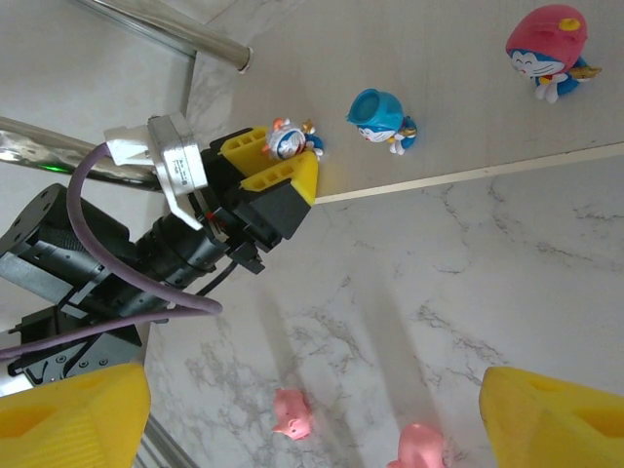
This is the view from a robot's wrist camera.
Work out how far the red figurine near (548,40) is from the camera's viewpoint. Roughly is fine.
Somewhere near 154mm.
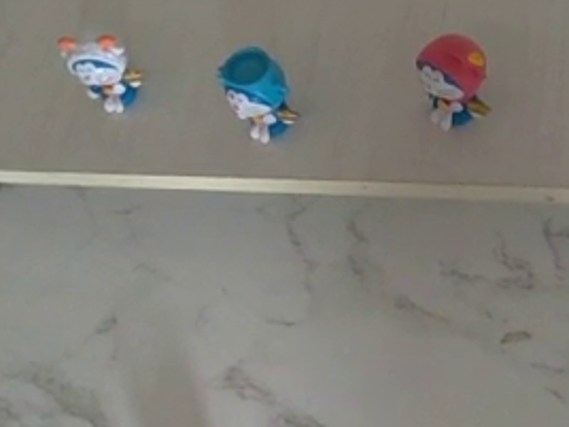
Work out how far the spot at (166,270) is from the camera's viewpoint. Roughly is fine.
Somewhere near 479mm.
